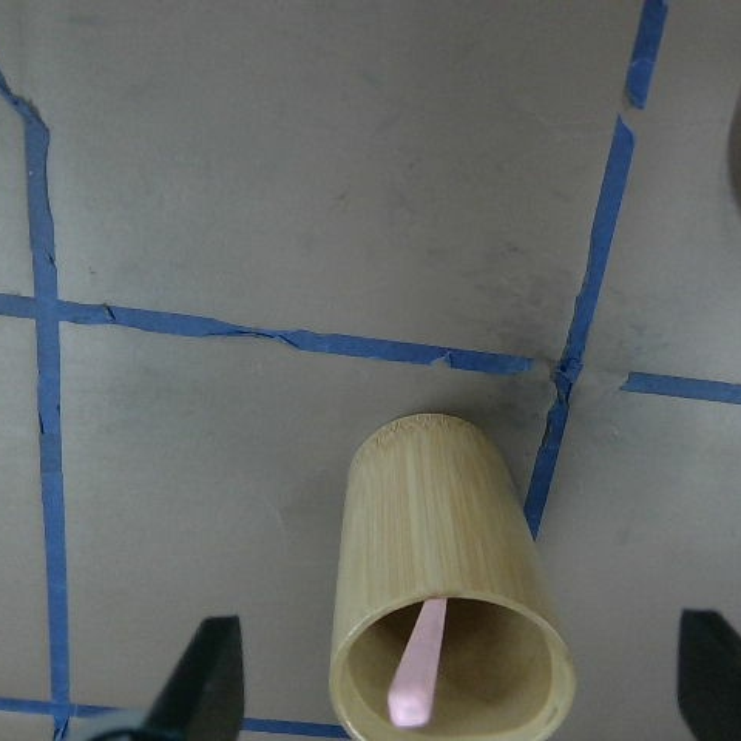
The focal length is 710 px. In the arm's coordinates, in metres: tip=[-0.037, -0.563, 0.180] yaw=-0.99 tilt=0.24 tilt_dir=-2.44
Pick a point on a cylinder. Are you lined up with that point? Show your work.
Cylinder: at (433, 524)
Where the gripper would land: (418, 372)
Error right in the picture ~ 0.000 m
Error up in the picture ~ -0.027 m
Picture right, in the arm's axes = (cos(yaw), sin(yaw)) = (cos(-0.99), sin(-0.99)) = (0.549, -0.836)
Picture up, in the arm's axes = (-sin(yaw), cos(yaw)) = (0.836, 0.549)
Move = error right * picture right + error up * picture up = 0.000 * (0.549, -0.836) + (-0.027) * (0.836, 0.549) = (-0.023, -0.015) m
Target = tip + move = (-0.037, -0.563) + (-0.023, -0.015) = (-0.060, -0.578) m
Length of the move = sqrt((-0.023)**2 + (-0.015)**2) = 0.027 m
Lined up (within 0.02 m)? 0.027 >= 0.02, so no
